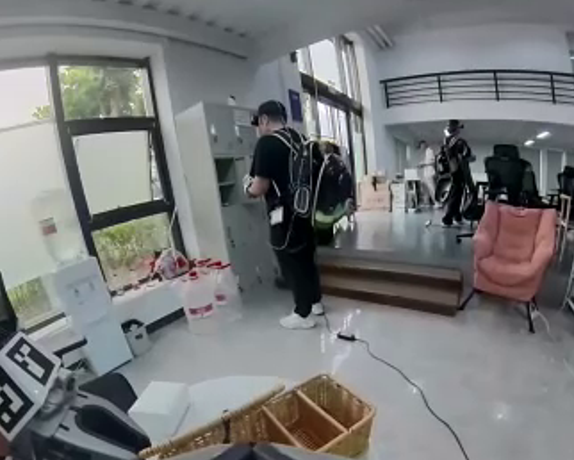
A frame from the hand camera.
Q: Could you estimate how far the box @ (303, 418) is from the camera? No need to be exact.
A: 0.4 m
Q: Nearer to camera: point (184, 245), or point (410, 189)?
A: Point (184, 245)
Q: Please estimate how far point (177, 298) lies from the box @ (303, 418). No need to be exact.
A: 2.3 m
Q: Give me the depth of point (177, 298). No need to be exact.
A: 2.4 m
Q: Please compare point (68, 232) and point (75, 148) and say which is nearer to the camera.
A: Point (68, 232)
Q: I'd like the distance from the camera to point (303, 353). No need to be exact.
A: 1.6 m
